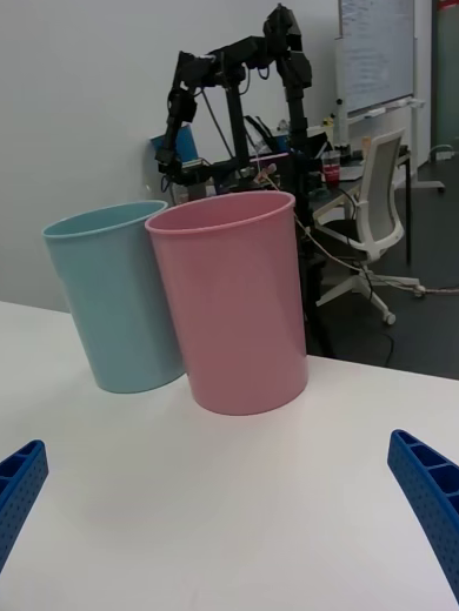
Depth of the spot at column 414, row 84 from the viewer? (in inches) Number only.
175.0

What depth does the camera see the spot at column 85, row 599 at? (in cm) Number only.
34.0

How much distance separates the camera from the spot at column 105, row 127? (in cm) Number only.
191.4

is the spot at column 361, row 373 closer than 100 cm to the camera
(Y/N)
Y.

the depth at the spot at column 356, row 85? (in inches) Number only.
131.9

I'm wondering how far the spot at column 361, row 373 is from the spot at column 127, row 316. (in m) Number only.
0.294

